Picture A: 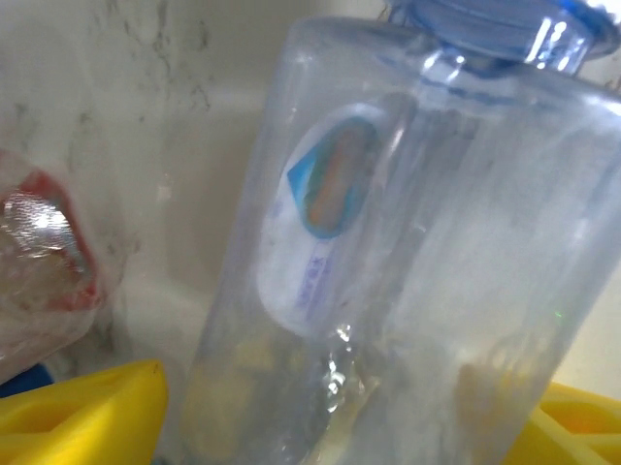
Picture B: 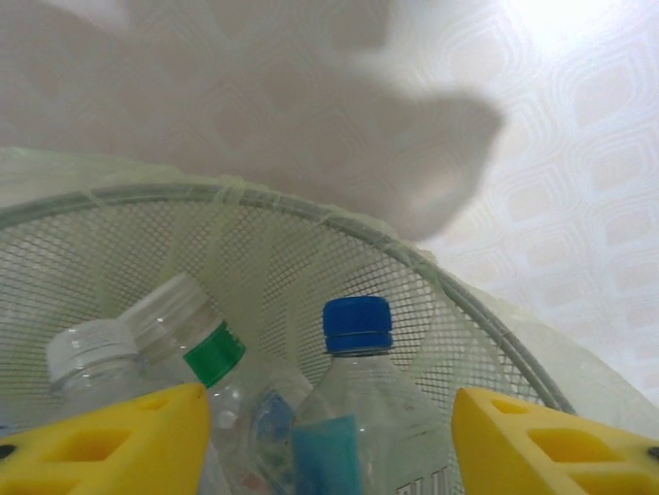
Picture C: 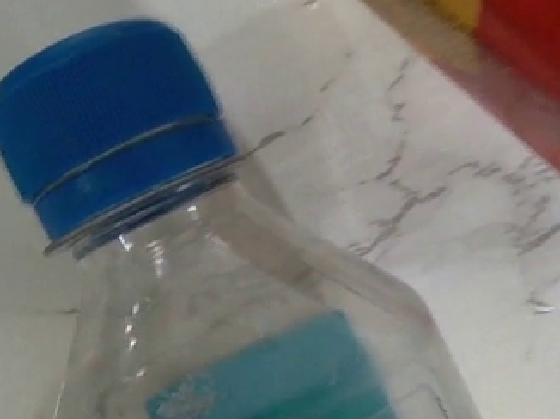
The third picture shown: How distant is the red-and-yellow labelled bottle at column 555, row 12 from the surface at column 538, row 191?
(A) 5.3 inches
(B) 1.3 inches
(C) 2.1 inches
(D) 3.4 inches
C
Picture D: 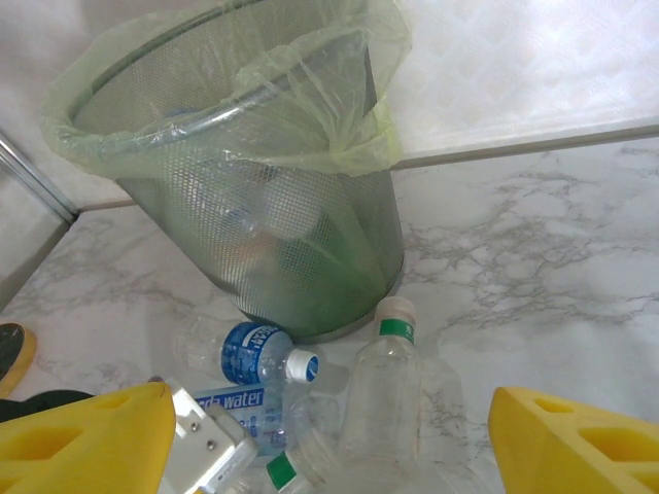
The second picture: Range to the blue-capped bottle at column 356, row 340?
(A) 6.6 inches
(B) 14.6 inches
A
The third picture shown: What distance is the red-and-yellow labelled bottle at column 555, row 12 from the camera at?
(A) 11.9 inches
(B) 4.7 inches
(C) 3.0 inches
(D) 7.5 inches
C
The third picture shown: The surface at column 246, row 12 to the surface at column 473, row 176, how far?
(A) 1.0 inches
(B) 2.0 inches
B
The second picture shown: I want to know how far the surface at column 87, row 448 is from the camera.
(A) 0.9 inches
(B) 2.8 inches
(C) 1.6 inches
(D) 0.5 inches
B
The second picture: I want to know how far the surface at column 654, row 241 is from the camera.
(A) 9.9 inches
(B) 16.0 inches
A
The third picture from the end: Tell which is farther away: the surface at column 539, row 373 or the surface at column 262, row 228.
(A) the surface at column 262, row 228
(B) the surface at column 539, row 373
A
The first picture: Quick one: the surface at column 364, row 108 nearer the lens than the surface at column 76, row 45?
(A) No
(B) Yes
B
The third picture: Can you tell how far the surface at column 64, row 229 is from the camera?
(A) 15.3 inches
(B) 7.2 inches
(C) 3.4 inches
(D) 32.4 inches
C
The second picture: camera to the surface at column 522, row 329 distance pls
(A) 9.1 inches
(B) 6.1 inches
B
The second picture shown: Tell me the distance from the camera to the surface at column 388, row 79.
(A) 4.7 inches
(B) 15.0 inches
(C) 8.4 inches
C
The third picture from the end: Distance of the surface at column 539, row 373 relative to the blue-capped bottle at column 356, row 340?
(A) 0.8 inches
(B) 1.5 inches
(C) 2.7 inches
C
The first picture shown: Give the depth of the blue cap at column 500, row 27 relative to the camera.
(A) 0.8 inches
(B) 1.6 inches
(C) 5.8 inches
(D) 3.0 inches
D
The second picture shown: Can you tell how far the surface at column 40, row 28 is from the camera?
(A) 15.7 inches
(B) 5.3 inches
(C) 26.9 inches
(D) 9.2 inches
D
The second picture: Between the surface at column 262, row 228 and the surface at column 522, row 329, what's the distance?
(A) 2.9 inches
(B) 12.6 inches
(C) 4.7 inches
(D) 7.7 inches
C
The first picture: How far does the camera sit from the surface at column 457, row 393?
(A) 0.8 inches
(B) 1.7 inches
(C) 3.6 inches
C
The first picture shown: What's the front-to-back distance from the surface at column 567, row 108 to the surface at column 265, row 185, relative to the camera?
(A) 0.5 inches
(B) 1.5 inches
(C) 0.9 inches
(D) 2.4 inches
C
